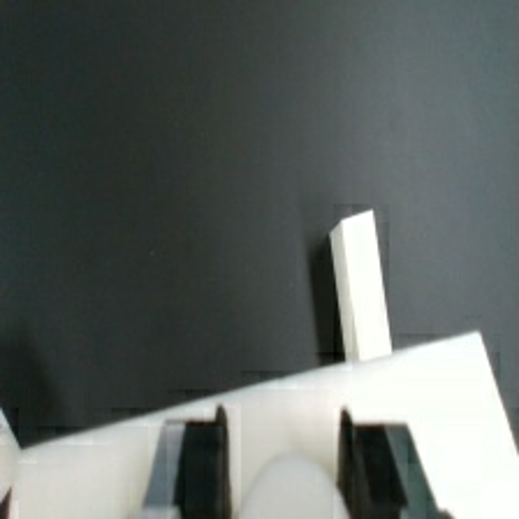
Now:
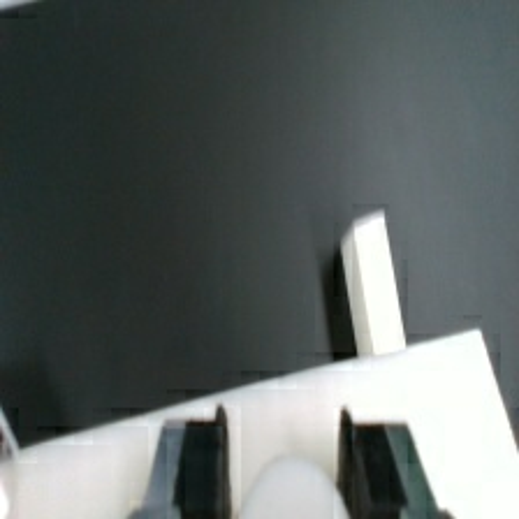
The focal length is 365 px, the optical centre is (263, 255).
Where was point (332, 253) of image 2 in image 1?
[321, 246]
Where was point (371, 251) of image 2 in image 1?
[360, 251]
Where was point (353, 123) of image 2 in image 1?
[346, 112]
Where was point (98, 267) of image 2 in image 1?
[84, 253]
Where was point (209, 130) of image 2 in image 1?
[198, 115]
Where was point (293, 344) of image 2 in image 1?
[280, 336]
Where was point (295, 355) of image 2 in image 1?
[282, 348]
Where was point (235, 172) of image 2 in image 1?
[224, 159]
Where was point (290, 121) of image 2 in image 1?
[282, 108]
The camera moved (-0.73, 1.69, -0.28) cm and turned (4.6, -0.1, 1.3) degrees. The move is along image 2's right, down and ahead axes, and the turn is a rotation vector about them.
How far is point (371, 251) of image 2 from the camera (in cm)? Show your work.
Same point in image 1: (360, 251)
Lens distortion: small
Corrected for the turn = (360, 251) rotated by (-4.6, 0.1, -1.3) degrees = (361, 278)
Shift in y = 278 - 251 = 27 px
Pixels from centre = 278 - 255 = 23 px
Depth = (focal length × move down - pixels from centre × move ahead) / shift = (365 × 1.69 - 23 × (-0.28)) / 27 = (616.85 - (-6.44)) / 27 = 623.29 / 27 = 23.1 cm
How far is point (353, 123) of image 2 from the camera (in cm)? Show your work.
Same point in image 1: (346, 112)
Lens distortion: small, but non-square pixels can throw off triangulation
Depth ≈ 27.3 cm
